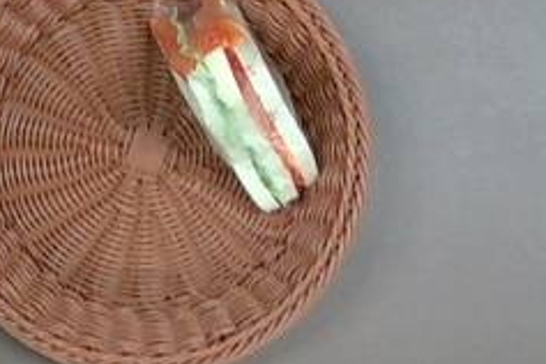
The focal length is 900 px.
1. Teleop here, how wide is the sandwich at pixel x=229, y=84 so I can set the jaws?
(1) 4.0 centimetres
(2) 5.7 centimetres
2
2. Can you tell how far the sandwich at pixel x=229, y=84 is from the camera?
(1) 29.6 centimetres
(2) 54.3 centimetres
2
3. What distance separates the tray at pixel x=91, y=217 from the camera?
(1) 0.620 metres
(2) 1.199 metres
1
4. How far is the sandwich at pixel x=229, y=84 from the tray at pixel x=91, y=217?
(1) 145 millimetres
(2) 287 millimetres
1
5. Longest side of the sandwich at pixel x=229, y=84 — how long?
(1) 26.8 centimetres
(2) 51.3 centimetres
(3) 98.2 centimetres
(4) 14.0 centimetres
4
